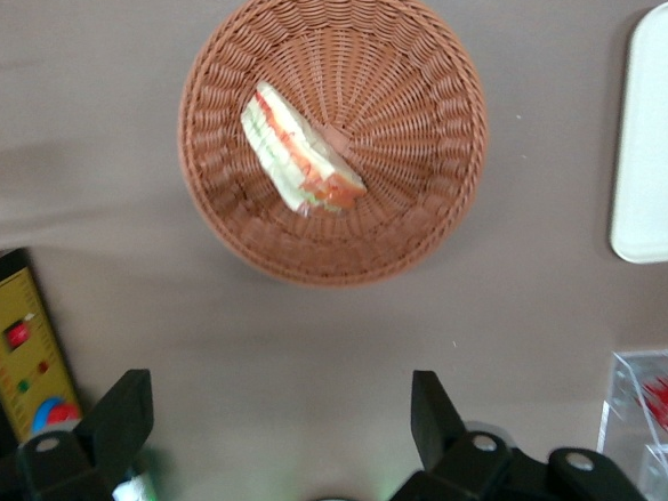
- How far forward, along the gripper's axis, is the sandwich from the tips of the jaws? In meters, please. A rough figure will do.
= 0.23
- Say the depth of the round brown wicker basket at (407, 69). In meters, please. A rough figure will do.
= 0.44
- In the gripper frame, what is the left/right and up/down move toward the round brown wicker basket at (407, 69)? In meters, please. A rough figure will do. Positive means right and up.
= (0.10, 0.17)
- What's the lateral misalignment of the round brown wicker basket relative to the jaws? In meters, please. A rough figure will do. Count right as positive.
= 0.10
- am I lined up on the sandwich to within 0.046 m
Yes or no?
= no
